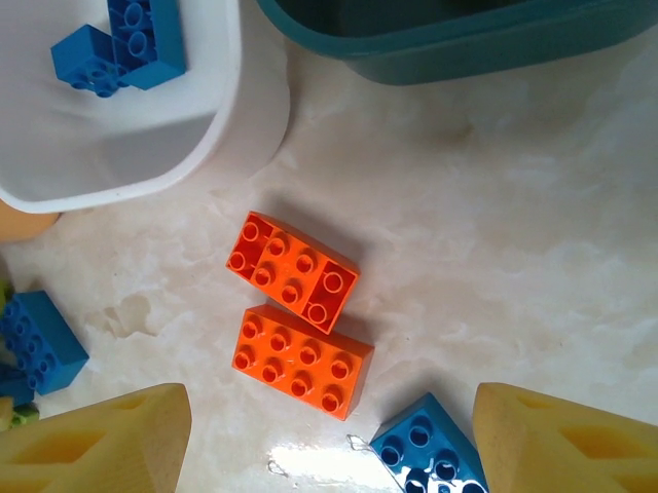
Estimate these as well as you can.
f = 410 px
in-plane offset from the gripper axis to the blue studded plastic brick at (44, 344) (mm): left 183, then down 94
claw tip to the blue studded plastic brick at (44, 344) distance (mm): 248
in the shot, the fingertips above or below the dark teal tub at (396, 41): below
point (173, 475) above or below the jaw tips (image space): below
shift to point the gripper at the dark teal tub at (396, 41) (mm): right 20, then up 77
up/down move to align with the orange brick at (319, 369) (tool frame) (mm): down 57
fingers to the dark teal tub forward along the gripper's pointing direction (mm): 70
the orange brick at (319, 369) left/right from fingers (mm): left 5
